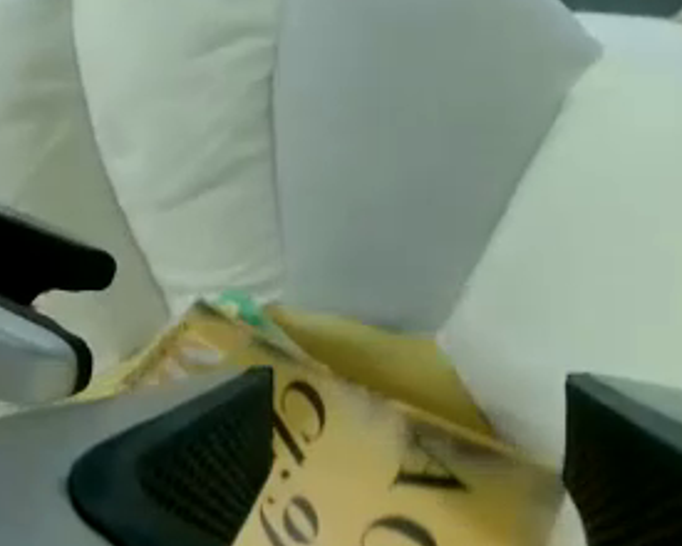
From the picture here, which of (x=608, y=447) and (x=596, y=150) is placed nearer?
(x=608, y=447)

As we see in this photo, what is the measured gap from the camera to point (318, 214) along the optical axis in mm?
283

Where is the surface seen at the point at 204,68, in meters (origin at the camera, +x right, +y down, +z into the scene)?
(-0.111, -0.153, 0.259)

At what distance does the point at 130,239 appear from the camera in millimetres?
331

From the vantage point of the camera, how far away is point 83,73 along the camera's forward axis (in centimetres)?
27.6

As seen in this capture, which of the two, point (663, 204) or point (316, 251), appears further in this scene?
point (316, 251)

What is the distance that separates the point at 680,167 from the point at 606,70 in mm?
93

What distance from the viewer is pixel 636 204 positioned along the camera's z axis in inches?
6.03

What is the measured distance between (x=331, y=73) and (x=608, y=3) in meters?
0.52

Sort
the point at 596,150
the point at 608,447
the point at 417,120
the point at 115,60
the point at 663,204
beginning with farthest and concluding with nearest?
the point at 115,60, the point at 417,120, the point at 596,150, the point at 663,204, the point at 608,447

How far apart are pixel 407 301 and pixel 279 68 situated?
202mm

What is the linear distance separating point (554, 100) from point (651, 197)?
88 mm

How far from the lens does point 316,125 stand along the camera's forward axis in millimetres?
258

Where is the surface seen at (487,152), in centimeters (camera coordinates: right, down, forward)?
(9.0, -7.4, 21.0)

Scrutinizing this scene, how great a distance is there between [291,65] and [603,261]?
24.9cm

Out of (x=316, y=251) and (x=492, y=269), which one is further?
(x=316, y=251)

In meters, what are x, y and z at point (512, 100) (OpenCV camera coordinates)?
(0.104, -0.105, 0.196)

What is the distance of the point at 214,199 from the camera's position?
0.975 feet

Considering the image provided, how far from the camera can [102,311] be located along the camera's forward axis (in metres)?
0.34

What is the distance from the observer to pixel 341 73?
238mm

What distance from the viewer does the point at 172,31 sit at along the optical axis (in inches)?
9.96

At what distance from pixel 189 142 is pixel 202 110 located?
27 mm

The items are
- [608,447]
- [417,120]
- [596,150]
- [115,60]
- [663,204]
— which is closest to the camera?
[608,447]
